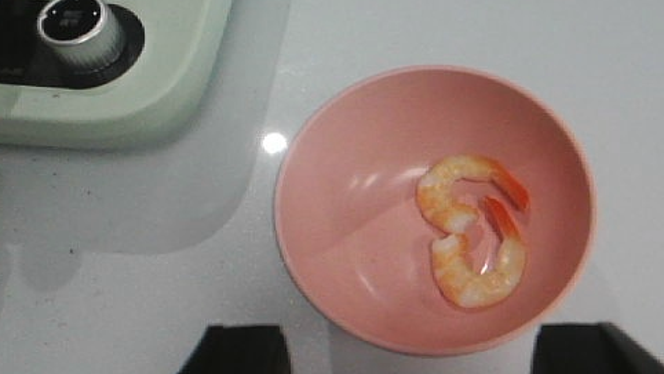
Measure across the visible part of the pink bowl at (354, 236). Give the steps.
Physical size: about 13.3 cm
Edges: (276, 211), (594, 211)
Apparent size = 594 - 276 = 318 px
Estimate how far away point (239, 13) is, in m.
0.41
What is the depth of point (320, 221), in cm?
31.2
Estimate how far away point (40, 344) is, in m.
0.32
